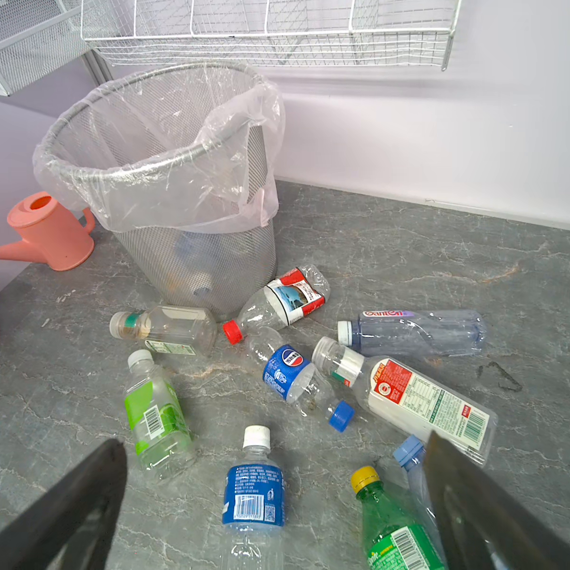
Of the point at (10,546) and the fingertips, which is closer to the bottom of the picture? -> the point at (10,546)
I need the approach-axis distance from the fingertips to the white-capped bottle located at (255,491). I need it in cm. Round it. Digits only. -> 13
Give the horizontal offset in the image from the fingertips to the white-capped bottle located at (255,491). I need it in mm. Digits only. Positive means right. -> -16
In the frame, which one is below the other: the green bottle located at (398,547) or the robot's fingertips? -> the green bottle located at (398,547)
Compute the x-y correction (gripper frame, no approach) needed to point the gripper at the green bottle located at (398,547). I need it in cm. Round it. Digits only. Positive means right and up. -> [+11, -24]
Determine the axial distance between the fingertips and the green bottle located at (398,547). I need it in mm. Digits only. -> 87
